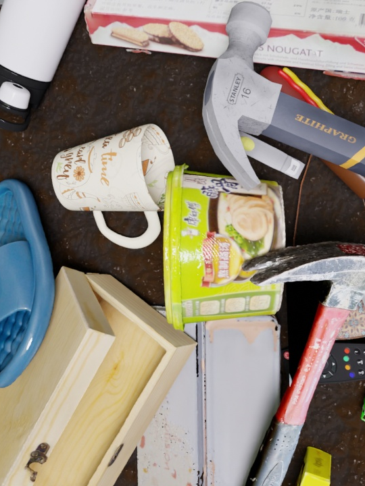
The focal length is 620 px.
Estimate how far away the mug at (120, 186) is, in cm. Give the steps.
Opposite edges: (139, 125), (139, 249)
Real size ≈ 11.9 cm
Size in pixels = 249 - 125 = 124 px
Distance = focal length × real size / size in pixels = 620 × 11.9 / 124 = 59.5 cm
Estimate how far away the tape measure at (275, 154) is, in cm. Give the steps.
Opposite edges: (240, 139), (302, 170)
Real size ≈ 6.4 cm
Size in pixels = √((302 - 240)² + (170 - 139)²) = 69 px
Distance = focal length × real size / size in pixels = 620 × 6.4 / 69 = 57.5 cm
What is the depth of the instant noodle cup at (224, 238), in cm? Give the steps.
Opposite edges: (182, 165), (182, 330)
Real size ≈ 14.5 cm
Size in pixels = 330 - 165 = 165 px
Distance = focal length × real size / size in pixels = 620 × 14.5 / 165 = 54.5 cm
